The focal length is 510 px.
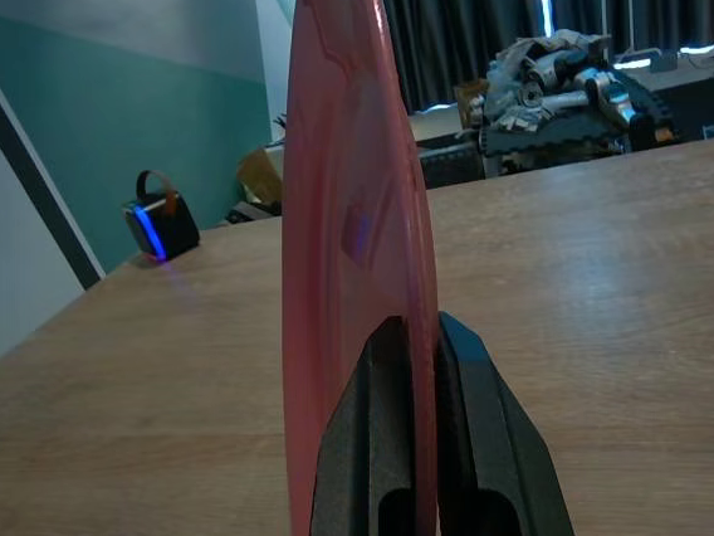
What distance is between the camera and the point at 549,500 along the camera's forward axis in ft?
0.222

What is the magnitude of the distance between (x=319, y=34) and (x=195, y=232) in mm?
610

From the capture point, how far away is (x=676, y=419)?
24.3cm

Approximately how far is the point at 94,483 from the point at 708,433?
34.8cm

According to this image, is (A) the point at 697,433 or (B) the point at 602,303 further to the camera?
(B) the point at 602,303

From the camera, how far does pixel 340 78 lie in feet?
0.451

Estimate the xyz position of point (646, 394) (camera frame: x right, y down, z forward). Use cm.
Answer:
(14.7, 6.4, 26.2)

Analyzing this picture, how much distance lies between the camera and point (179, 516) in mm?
285

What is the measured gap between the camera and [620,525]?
0.681 feet

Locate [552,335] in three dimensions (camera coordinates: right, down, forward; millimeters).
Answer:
(124, 42, 326)

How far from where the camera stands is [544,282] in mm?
382

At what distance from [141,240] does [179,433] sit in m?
0.422

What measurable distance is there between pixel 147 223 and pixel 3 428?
0.312 metres

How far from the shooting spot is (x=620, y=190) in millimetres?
481

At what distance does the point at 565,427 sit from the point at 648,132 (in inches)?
57.52

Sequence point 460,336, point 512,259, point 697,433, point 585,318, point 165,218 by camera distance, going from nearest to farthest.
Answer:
point 460,336 < point 697,433 < point 585,318 < point 512,259 < point 165,218

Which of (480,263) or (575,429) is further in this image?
(480,263)

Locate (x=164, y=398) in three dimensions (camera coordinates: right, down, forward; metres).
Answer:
(-0.149, 0.100, 0.396)

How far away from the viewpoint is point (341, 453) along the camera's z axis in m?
0.070

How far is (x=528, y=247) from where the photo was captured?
0.436 m

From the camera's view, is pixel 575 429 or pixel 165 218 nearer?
pixel 575 429

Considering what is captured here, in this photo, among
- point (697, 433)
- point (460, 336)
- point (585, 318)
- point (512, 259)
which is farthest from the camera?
point (512, 259)

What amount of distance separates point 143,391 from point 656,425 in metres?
0.359
